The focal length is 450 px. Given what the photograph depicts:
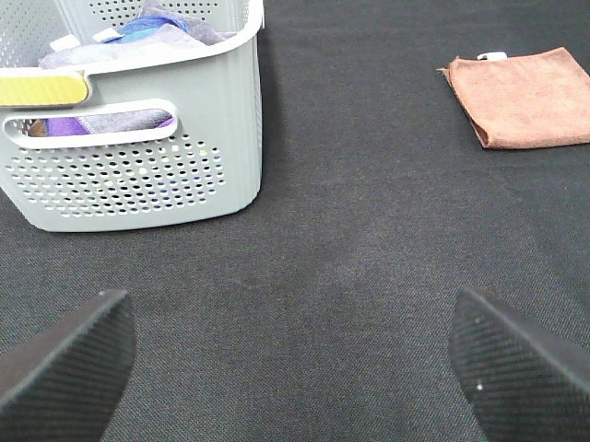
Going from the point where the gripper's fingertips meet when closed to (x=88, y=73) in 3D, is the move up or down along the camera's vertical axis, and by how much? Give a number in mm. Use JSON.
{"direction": "up", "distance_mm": 111}

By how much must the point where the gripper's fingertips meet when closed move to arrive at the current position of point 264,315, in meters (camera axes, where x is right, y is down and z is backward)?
(-0.024, 0.062, -0.251)

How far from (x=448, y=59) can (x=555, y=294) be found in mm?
341

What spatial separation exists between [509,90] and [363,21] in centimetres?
24.0

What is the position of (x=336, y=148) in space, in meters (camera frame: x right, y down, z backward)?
(0.046, -0.057, -0.493)

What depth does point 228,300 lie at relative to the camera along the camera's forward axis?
0.381 m

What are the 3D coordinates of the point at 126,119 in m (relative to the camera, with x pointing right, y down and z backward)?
(-0.139, -0.068, -0.382)

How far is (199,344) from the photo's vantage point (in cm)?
35.8

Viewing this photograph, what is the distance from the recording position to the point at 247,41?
31.1 centimetres

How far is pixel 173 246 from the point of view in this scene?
1.369ft

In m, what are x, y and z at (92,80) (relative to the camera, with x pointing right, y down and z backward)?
(-0.127, -0.076, -0.290)

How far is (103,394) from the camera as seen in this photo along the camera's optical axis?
0.333 feet

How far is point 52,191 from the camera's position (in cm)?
37.4

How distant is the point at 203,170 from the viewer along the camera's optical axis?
14.74 inches

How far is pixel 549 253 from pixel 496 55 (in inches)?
11.72

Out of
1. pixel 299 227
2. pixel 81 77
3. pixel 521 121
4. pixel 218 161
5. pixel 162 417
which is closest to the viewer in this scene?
pixel 81 77

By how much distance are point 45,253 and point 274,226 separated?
207 millimetres

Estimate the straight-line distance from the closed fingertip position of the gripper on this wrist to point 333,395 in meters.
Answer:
0.241

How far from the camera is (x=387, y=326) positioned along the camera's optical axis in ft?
1.194

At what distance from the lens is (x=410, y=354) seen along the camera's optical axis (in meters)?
0.350

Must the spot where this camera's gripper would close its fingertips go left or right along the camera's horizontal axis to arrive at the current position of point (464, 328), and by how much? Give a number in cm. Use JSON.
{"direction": "right", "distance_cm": 4.1}

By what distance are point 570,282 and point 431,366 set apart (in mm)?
145

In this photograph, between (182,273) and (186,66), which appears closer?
(186,66)

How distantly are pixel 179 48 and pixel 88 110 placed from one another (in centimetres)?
18.1

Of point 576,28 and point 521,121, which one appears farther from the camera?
point 576,28

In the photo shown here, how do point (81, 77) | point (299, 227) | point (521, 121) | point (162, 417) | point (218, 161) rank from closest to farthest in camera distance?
1. point (81, 77)
2. point (162, 417)
3. point (218, 161)
4. point (299, 227)
5. point (521, 121)

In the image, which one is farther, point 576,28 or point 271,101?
point 576,28
